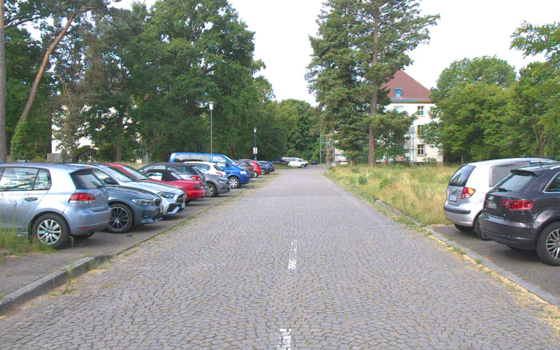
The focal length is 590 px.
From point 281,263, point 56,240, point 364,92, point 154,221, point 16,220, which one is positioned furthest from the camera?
point 364,92

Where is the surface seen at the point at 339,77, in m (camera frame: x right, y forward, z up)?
(7.71, 75.04, 11.97)

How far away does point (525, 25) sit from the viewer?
15.1 m

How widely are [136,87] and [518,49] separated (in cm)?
6531

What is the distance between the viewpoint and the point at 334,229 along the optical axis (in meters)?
13.0

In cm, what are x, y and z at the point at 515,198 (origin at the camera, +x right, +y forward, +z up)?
(354, 868, -34)

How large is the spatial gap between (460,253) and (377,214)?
697cm

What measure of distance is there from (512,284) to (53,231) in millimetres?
7630

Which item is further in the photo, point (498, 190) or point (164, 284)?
point (498, 190)

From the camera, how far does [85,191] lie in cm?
1075

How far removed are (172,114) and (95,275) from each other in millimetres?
65790

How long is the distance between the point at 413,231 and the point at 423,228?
987 mm

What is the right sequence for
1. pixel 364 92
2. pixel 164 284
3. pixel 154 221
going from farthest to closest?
pixel 364 92 > pixel 154 221 > pixel 164 284

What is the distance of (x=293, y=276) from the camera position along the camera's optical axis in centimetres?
795

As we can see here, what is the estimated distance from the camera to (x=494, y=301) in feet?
21.3

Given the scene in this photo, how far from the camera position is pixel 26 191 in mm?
10607

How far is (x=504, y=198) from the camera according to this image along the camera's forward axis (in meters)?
8.90

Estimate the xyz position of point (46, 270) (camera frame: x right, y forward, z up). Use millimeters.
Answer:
(-3142, 8115, -1221)

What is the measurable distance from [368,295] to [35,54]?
65.0 metres

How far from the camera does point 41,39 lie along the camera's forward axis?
58326 millimetres

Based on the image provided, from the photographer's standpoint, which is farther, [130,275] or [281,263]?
[281,263]

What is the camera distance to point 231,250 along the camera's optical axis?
1024 centimetres

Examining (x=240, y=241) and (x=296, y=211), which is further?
(x=296, y=211)
